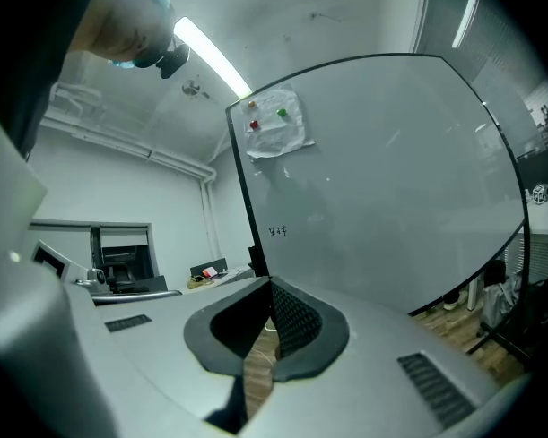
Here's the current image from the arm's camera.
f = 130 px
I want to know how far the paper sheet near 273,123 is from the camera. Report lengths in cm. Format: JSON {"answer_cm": 38.2}
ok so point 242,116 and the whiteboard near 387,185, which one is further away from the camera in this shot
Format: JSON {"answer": "point 242,116"}
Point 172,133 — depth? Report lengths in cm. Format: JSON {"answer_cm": 199.6}
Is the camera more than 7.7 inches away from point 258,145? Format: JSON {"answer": true}
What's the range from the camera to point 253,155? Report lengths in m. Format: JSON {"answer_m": 0.394}
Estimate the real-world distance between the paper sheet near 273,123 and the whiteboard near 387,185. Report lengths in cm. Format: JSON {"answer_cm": 38.4}
